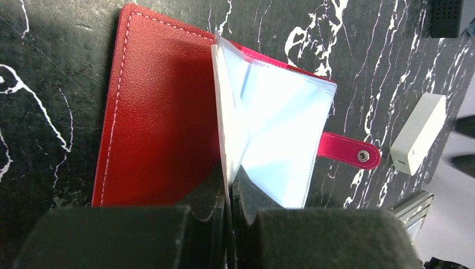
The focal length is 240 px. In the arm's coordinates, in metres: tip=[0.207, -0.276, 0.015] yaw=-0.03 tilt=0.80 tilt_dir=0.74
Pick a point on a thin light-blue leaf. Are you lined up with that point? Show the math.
Thin light-blue leaf: pixel (280, 123)
Spot straight below the gripper: (225, 162)
Offset right in the image ≈ 0.028 m
Offset up in the image ≈ 0.025 m
Image right, in the arm's axes = (cos(yaw), sin(yaw)) = (cos(-0.03), sin(-0.03)) = (1.000, -0.030)
Image up, in the arm's axes = (-sin(yaw), cos(yaw)) = (0.030, 1.000)
Move = offset right * image right + offset up * image up = 0.028 * (1.000, -0.030) + 0.025 * (0.030, 1.000) = (0.029, 0.024) m
Goal = tip + move = (0.207, -0.276) + (0.029, 0.024) = (0.236, -0.252) m
Length of the move = sqrt(0.029^2 + 0.024^2) = 0.038 m
Lined up (within 0.02 m)? 0.038 >= 0.02, so no
